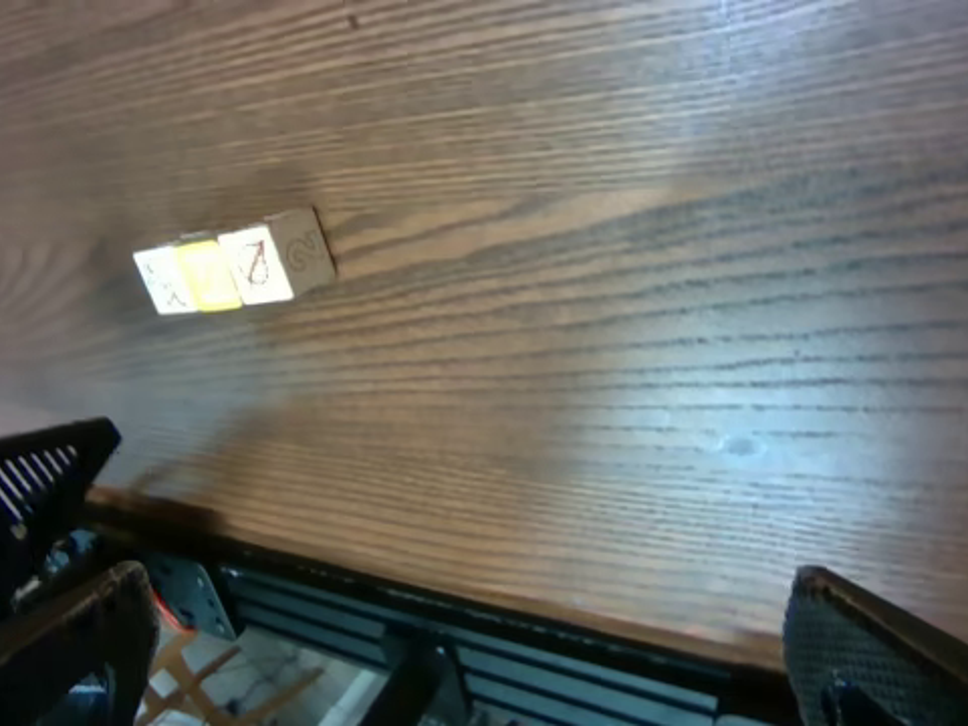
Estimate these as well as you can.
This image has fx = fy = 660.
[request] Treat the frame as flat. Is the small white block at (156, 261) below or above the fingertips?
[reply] Above.
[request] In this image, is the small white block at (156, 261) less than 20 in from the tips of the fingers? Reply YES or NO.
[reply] YES.
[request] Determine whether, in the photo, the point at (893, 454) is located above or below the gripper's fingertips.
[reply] Above.
